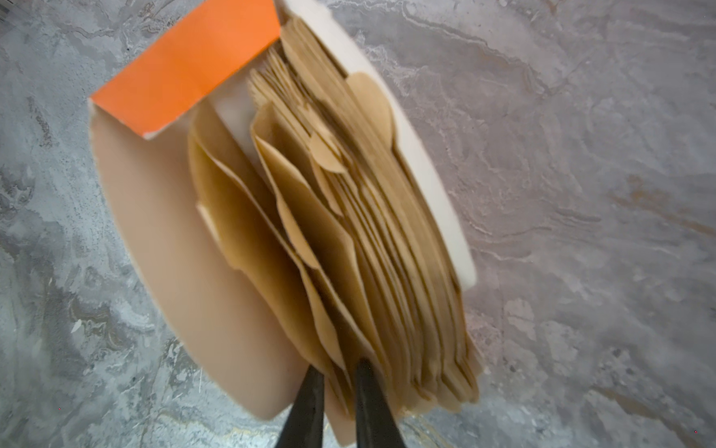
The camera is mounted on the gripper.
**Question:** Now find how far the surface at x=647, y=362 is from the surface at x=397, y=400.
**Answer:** 4.2 inches

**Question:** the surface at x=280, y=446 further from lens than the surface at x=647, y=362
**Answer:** no

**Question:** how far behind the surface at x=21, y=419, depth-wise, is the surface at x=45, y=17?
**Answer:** 6.3 inches

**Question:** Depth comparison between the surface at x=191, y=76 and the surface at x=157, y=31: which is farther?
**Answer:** the surface at x=157, y=31

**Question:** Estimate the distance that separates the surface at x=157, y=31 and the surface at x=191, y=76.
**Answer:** 12.2 inches

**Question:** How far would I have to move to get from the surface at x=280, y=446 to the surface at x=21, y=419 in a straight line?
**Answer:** 12.3 inches

